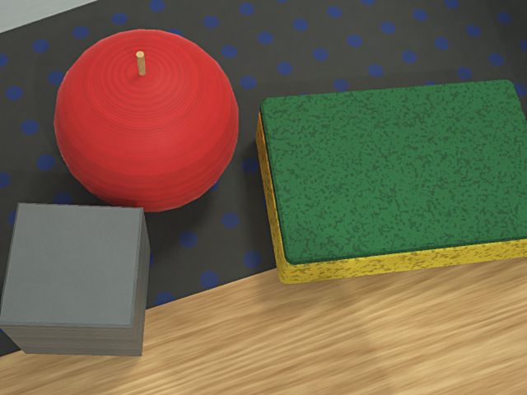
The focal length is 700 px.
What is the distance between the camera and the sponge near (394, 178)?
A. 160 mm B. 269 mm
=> B. 269 mm
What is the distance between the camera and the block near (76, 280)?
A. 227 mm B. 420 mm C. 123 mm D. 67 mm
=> A. 227 mm
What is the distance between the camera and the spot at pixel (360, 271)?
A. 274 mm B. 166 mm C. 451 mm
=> A. 274 mm
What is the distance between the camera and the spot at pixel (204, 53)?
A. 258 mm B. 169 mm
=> A. 258 mm
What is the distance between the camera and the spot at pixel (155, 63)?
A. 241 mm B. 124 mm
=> A. 241 mm
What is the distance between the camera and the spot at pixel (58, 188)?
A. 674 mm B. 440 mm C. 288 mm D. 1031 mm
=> C. 288 mm
